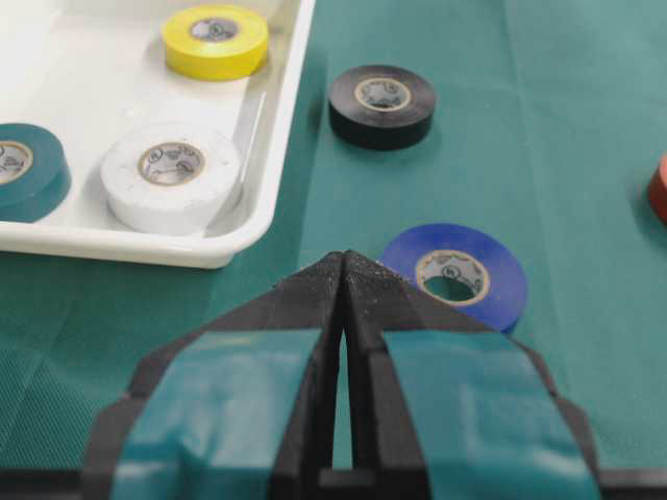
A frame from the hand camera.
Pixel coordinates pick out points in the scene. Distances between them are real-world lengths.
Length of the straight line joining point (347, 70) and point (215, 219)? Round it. 14 cm
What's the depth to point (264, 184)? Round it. 29 cm
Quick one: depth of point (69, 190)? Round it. 33 cm
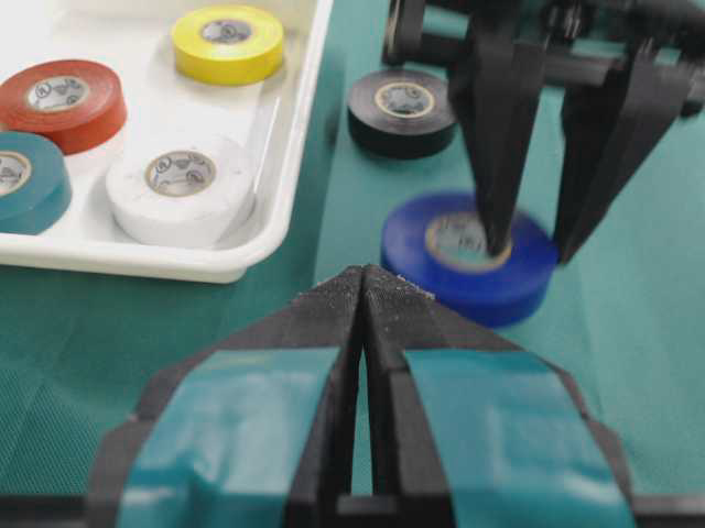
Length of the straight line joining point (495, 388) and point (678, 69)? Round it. 22 cm
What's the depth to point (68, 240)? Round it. 30 cm
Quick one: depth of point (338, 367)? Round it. 8 cm
